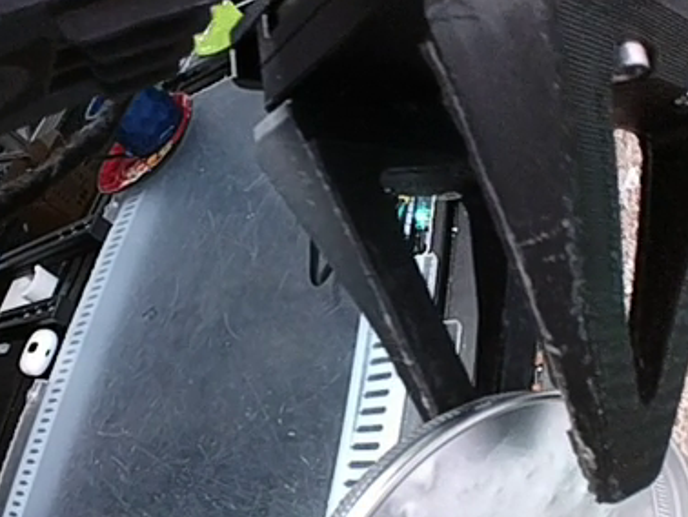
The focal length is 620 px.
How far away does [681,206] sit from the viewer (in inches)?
3.69

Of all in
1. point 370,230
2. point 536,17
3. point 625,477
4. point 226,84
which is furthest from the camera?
point 226,84

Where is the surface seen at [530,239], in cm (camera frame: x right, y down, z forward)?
(2.4, -0.3, 8.0)

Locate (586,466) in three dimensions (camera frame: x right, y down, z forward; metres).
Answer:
(0.040, 0.033, 0.092)

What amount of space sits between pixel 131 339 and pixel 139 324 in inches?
0.59

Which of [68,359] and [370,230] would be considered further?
[68,359]

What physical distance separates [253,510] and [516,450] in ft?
0.95

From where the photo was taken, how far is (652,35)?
7.4 centimetres

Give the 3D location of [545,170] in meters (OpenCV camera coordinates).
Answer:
(0.025, -0.011, 0.074)

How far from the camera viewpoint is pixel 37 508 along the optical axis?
0.47m

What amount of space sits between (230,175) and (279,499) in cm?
34.0

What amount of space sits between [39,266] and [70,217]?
0.246 ft

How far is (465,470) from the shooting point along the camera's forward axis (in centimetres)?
9.8

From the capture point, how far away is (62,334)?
0.62 metres

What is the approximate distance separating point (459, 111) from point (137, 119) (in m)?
0.66

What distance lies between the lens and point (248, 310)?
46.2cm

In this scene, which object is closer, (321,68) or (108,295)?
(321,68)

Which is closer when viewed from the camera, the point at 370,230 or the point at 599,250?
the point at 599,250

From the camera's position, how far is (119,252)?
25.17 inches

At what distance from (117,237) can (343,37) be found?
2.043 feet

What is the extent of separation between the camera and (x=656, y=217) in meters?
0.10

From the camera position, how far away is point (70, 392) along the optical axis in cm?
54.2

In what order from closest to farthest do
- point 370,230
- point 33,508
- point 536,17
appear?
point 536,17 < point 370,230 < point 33,508
